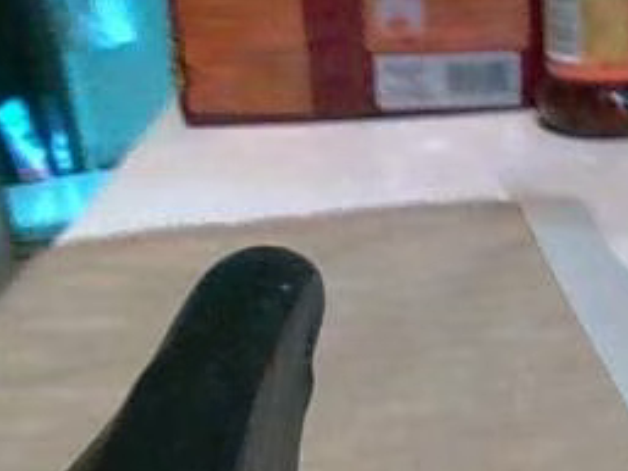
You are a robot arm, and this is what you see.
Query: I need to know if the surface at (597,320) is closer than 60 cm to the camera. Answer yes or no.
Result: yes
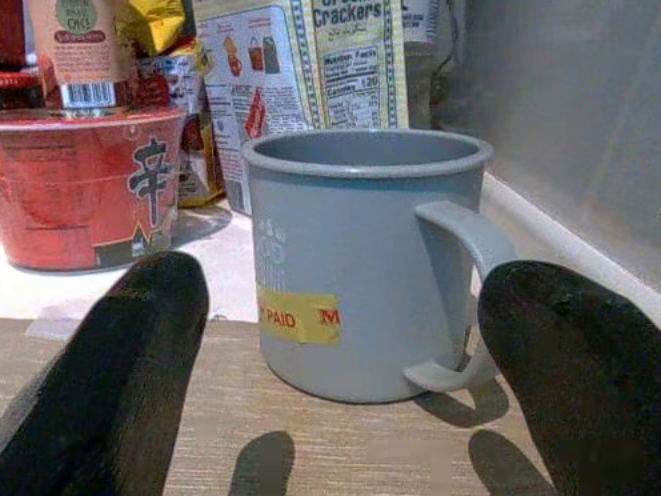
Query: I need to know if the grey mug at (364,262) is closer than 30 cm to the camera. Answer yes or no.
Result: yes
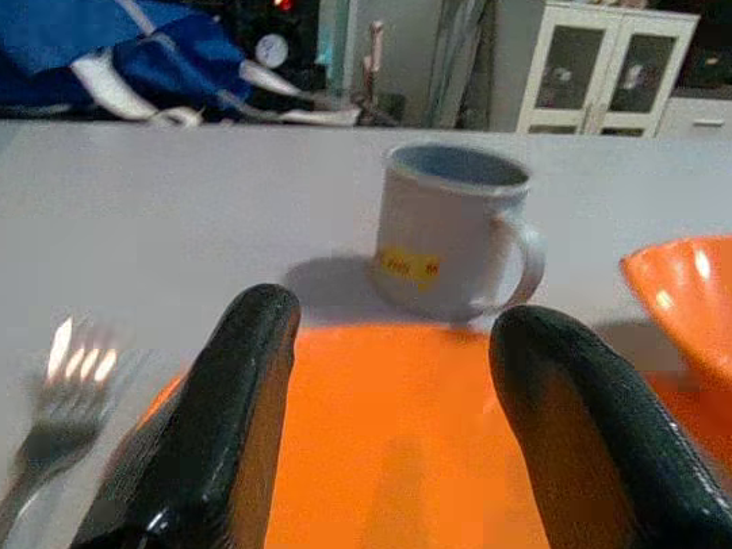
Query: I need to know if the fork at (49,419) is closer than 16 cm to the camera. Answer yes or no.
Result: no
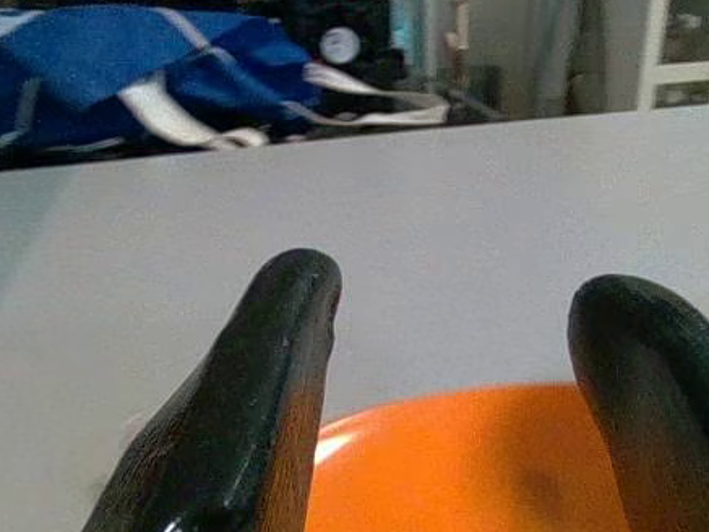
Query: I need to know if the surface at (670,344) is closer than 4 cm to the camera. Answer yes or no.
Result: no
